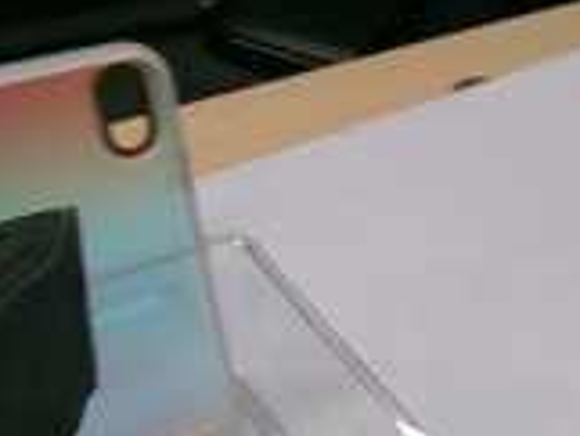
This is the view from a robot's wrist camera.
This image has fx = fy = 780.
Q1. How far from the camera would you say the point at 513,401 is, in cm? Roughly is fine.
A1. 32 cm

Q2. Range to the point at 513,142, in cm? Roughly is fine.
A2. 48 cm

Q3. How much extra depth does the point at 477,142 have over the point at 34,380, in cm? Roughly is fine.
A3. 39 cm

Q4. In terms of depth, which comes first from the camera: the point at 221,207 or the point at 210,282?
A4. The point at 210,282

